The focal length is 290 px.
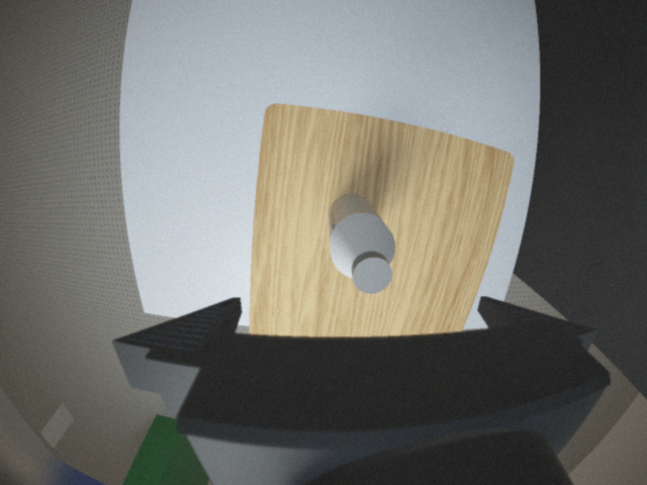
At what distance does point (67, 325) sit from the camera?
4.383 feet

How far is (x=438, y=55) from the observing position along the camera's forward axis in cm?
30.7

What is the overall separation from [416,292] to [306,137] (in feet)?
0.891

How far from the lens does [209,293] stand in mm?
422

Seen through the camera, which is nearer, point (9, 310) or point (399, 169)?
point (399, 169)

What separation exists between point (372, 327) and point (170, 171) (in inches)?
15.06

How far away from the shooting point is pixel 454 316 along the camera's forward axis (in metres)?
0.437

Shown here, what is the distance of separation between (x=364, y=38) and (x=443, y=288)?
14.67 inches

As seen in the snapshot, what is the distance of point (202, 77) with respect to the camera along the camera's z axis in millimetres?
317

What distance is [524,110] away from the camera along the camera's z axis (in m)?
0.325

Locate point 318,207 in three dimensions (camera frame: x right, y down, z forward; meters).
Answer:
(-0.006, -0.045, 0.377)

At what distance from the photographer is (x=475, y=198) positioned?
1.218ft

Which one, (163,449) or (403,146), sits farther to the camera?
(163,449)

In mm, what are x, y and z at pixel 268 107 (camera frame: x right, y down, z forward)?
(-69, -169, 334)

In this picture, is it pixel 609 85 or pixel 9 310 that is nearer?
pixel 609 85

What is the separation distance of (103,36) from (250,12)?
1224 mm

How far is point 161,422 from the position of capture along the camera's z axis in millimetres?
1505
